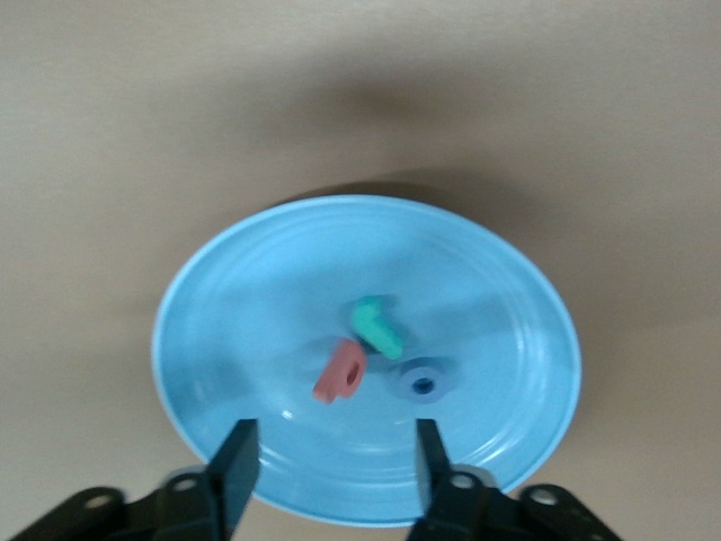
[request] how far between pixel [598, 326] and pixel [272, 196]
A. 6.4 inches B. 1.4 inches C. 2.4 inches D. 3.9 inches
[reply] A
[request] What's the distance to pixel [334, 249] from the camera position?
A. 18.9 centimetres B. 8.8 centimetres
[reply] A
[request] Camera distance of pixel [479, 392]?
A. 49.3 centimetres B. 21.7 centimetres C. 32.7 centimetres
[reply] B
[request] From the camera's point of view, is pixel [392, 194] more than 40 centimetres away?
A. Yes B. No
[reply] B
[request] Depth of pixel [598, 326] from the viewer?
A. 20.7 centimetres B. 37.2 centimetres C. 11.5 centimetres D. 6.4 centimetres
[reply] A
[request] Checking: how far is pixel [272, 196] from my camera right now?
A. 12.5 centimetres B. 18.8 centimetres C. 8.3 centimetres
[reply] B
